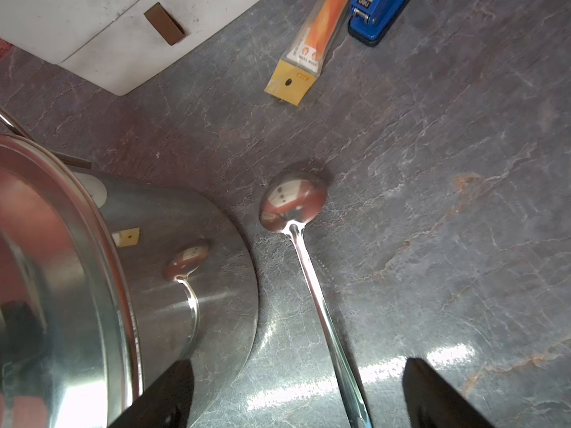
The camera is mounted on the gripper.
To bring the jaws onto the orange-and-tan packet @ column 307, row 48 vertically in the wrist view, the gripper should travel 121 mm up.
From the fingertips, the distance to the long silver spoon @ column 319, row 305 comes to 170 mm.
The estimated depth of the orange-and-tan packet @ column 307, row 48 from the camera is 261 mm.
To bring the tool in line with the orange-and-tan packet @ column 307, row 48, nudge it right.
